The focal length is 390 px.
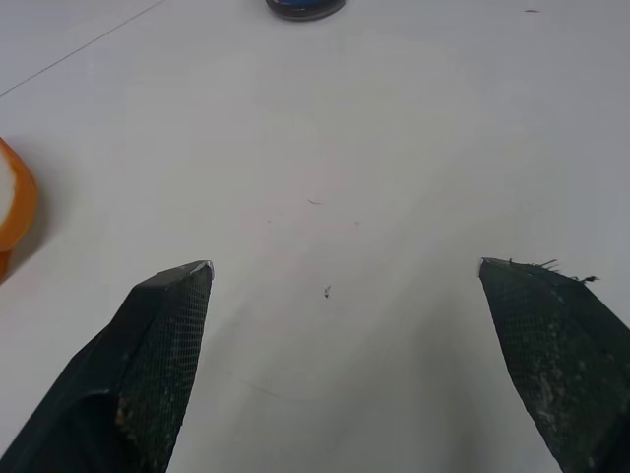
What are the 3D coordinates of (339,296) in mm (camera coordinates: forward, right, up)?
(159, 10, -24)

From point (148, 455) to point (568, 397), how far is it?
0.072m

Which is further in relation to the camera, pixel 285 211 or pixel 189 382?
pixel 285 211

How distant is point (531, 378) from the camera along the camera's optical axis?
78 mm

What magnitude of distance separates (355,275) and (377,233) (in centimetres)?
2.2

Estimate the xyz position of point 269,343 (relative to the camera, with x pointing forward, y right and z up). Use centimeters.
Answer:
(15.1, -1.8, -4.1)

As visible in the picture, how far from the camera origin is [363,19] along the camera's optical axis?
258 mm

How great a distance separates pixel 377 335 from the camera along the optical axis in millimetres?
147

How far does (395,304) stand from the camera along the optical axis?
0.152 m

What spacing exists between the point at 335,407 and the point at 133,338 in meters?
0.092

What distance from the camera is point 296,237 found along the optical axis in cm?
17.6

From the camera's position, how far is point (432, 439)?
118mm

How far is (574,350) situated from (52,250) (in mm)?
219

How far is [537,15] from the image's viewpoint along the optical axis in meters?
0.235

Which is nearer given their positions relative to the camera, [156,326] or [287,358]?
[156,326]

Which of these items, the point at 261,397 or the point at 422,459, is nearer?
the point at 422,459

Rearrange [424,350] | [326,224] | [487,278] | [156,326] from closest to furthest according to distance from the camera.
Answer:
[156,326] < [487,278] < [424,350] < [326,224]

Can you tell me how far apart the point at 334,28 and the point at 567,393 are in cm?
25.5

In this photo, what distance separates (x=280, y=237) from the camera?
177 millimetres

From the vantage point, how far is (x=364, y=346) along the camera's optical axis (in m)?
0.146

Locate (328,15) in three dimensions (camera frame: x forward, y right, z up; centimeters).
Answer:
(26.4, 0.9, 15.2)

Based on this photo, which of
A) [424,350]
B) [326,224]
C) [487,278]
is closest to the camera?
[487,278]
